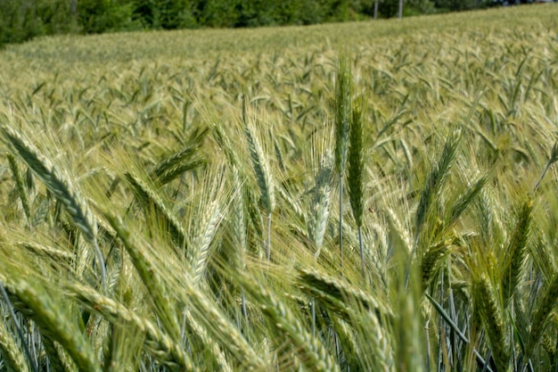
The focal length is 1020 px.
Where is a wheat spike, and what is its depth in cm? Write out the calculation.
Position in the image: (143, 324)
Opposite edges: (69, 283), (194, 369)
Span in pixels = √((194 − 69)² + (369 − 283)²) = 152 px
Actual span ≈ 9.0 cm
Depth = focal length × actual span / span in pixels = 1020 × 9.0 / 152 = 60.4 cm
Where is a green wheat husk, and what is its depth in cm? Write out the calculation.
Position in the image: (342, 137)
Opposite edges: (342, 57), (342, 271)
Span in pixels = 271 − 57 = 214 px
Actual span ≈ 17.0 cm
Depth = focal length × actual span / span in pixels = 1020 × 17.0 / 214 = 81.0 cm
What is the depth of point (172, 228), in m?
0.81
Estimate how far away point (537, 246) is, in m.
0.81
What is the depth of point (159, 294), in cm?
61.6
